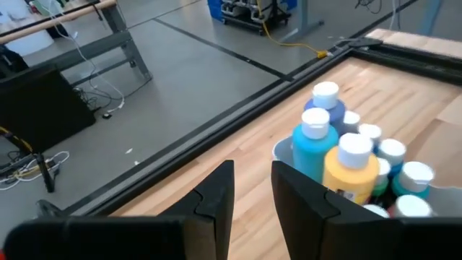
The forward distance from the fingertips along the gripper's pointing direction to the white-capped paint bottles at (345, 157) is ten centimetres.
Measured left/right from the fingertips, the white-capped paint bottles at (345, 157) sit nine centimetres right.
